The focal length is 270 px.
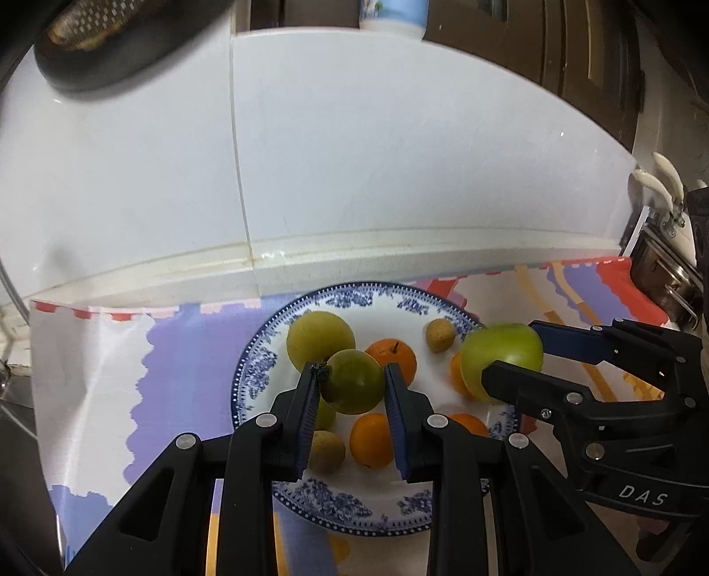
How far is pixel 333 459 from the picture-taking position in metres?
0.140

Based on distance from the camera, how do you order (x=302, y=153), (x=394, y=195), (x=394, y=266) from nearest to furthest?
1. (x=302, y=153)
2. (x=394, y=195)
3. (x=394, y=266)

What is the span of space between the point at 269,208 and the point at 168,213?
0.306ft

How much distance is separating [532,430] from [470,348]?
0.397ft

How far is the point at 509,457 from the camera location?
57 millimetres

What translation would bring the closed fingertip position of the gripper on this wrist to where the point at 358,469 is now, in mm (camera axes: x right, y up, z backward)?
(5, -71, -17)

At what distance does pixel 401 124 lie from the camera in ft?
0.619

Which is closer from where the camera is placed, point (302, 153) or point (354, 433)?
point (354, 433)

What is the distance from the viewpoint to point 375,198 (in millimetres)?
233

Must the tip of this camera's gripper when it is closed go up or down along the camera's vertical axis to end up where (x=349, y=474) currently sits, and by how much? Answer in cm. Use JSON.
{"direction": "down", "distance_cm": 7.2}

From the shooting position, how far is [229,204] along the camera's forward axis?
204 mm

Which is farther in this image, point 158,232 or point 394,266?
point 394,266

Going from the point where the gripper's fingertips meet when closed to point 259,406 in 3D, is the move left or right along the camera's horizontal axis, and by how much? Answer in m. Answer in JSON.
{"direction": "left", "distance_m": 0.063}

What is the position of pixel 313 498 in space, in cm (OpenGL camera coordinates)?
(-2.2, -11.5, -12.7)

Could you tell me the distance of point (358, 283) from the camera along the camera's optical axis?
26.7 cm

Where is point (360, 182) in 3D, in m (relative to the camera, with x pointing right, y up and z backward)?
(0.008, 0.102, -0.220)

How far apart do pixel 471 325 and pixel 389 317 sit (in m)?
0.077

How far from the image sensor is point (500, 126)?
198 millimetres

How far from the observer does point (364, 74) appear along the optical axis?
0.506 feet

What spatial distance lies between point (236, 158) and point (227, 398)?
18.6 centimetres

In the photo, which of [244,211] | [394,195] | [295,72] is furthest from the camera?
[394,195]

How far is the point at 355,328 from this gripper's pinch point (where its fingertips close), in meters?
0.109

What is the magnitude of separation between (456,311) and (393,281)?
74 millimetres

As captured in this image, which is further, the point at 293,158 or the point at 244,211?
the point at 244,211

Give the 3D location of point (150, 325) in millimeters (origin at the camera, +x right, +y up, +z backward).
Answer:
(-202, -25, -220)

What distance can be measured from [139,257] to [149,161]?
0.325ft

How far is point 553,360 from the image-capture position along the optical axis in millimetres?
217
